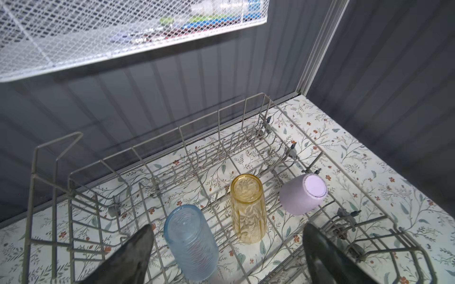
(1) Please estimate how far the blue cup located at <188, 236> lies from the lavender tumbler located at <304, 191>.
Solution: Approximately 23.3 cm
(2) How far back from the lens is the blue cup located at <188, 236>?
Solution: Approximately 24.5 cm
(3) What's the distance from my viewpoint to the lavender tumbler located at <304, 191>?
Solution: Approximately 32.3 cm
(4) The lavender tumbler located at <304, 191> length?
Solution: Approximately 11.5 cm
